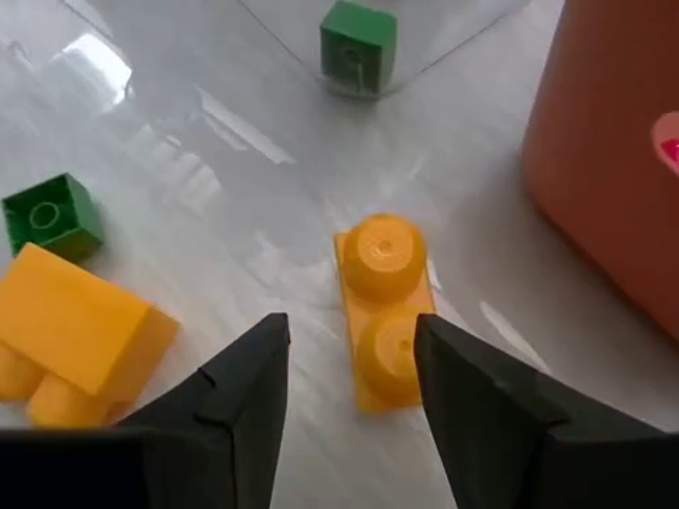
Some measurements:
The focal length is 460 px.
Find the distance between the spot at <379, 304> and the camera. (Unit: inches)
6.0 inches or so.

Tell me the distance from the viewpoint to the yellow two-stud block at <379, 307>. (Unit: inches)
Estimated at 6.0 inches.

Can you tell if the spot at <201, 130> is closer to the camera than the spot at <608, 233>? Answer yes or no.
No.

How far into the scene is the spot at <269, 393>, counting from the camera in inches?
I'd estimate 3.0 inches.

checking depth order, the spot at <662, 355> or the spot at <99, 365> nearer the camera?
The spot at <99, 365> is the nearer one.

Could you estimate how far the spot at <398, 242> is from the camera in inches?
Around 5.9 inches.

